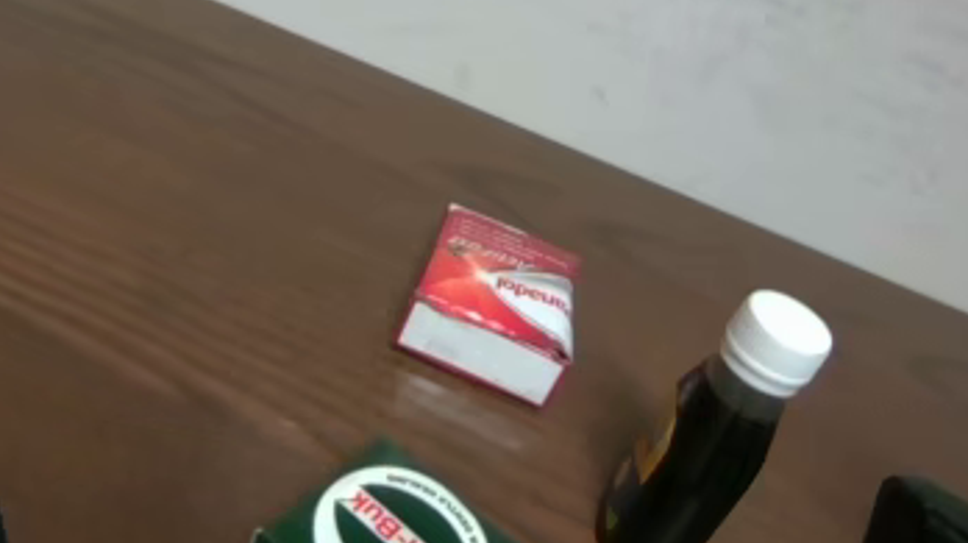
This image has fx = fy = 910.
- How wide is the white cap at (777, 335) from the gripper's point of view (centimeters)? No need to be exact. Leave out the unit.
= 3
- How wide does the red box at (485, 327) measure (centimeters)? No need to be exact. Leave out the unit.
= 7
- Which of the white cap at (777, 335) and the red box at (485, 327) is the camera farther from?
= red box
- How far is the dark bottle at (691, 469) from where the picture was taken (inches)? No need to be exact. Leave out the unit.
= 12
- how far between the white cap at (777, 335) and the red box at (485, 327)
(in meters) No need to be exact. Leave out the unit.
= 0.12
